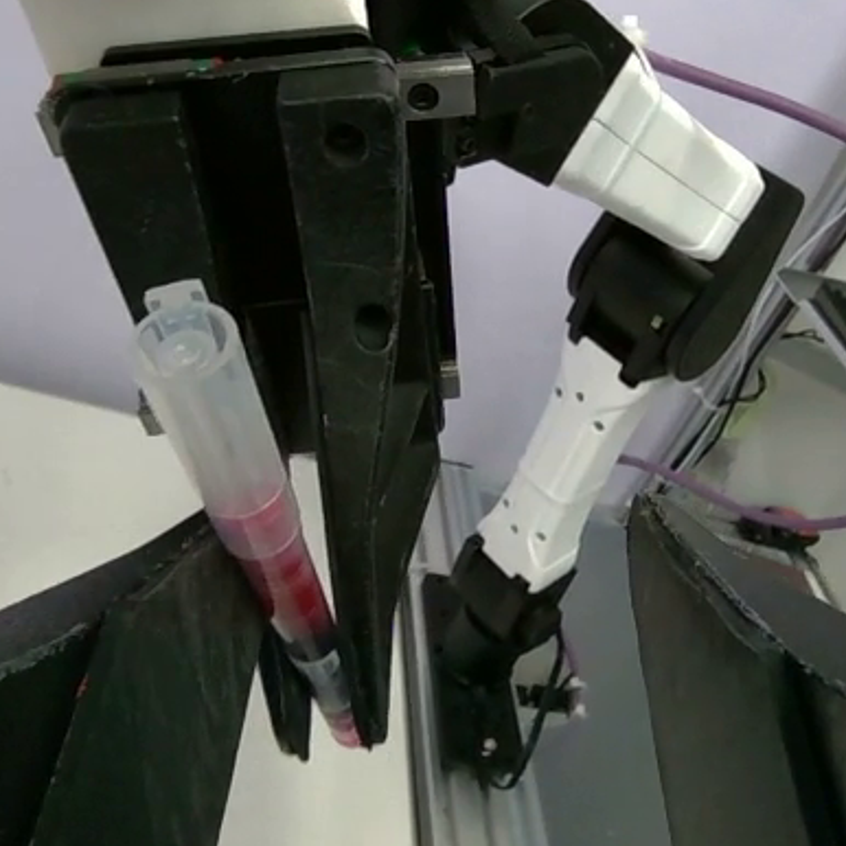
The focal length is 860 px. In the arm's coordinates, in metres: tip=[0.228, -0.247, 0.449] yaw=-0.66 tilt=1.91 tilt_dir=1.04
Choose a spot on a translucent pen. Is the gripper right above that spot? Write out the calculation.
Translucent pen: pixel (196, 380)
Going straight down, the gripper lands at: (388, 649)
Offset right in the picture ≈ -0.041 m
Offset up in the picture ≈ -0.040 m (measured parallel to the ground, though from here the point appears above the landing spot)
Picture right, in the arm's axes = (cos(yaw), sin(yaw)) = (cos(-0.66), sin(-0.66)) = (0.790, -0.613)
Picture up, in the arm's axes = (-sin(yaw), cos(yaw)) = (0.613, 0.790)
Move = offset right × picture right + offset up × picture up = -0.041 × (0.790, -0.613) + (-0.040) × (0.613, 0.790) = (-0.057, -0.006) m
Goal = tip + move = (0.228, -0.247) + (-0.057, -0.006) = (0.171, -0.253) m
Distance to move = √((-0.057)² + (-0.006)²) = 0.057 m
Lined up (within 0.02 m)? 0.057 ≥ 0.02, so no
